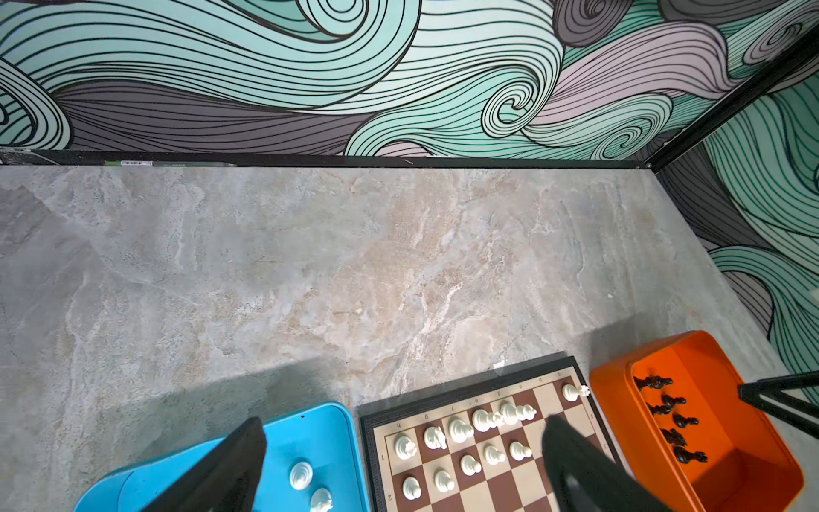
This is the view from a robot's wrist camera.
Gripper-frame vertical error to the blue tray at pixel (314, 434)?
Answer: down: 17.8 cm
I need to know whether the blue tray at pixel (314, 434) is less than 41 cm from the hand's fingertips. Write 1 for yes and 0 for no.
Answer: 1
